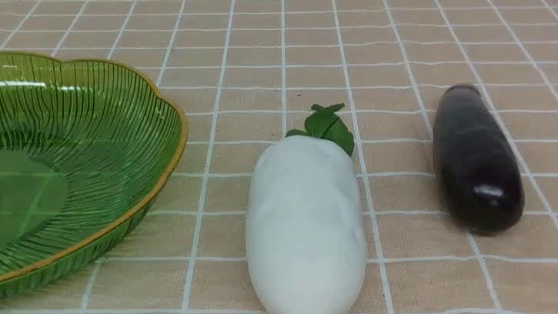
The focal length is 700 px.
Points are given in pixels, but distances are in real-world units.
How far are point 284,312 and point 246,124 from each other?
208 millimetres

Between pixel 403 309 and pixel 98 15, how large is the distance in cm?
44.9

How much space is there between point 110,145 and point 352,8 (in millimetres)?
314

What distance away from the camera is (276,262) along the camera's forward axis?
0.970 feet

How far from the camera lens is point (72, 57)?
574 millimetres

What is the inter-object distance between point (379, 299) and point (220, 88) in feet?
0.802

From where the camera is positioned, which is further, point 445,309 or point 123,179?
point 123,179

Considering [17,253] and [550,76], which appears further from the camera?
[550,76]

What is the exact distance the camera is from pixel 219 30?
0.625m

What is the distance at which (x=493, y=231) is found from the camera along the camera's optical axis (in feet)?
1.185

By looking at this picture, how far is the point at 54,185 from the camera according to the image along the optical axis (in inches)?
16.27

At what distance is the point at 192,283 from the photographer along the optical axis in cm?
34.0

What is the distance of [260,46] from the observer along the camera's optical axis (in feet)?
1.950

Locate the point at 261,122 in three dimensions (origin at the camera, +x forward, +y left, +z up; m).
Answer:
(0.482, 0.012, 0.024)

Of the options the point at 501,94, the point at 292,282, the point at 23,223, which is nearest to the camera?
the point at 292,282

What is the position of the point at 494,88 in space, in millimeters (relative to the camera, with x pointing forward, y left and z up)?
(525, -157, 49)

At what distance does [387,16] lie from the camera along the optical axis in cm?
64.7

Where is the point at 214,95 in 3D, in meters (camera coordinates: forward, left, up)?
(0.518, 0.048, 0.046)

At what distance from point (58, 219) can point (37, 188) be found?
0.126 ft

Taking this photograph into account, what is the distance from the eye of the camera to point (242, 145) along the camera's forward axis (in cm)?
45.5

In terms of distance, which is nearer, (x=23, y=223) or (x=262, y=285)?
(x=262, y=285)

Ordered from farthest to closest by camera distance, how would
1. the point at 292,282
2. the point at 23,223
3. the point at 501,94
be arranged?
the point at 501,94 > the point at 23,223 > the point at 292,282

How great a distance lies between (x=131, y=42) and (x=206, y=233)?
28.0 centimetres
